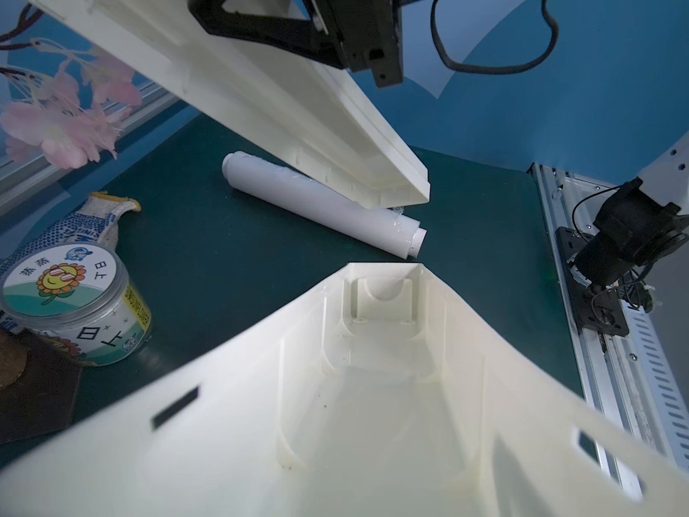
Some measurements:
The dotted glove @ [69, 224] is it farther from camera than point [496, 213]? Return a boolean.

false

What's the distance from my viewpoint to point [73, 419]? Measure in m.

about 0.270 m

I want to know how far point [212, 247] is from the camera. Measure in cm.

about 40.1 cm

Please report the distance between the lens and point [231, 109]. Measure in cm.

about 21.9 cm

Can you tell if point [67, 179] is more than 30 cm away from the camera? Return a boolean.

true

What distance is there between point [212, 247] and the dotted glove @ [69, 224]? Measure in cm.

about 16.4 cm

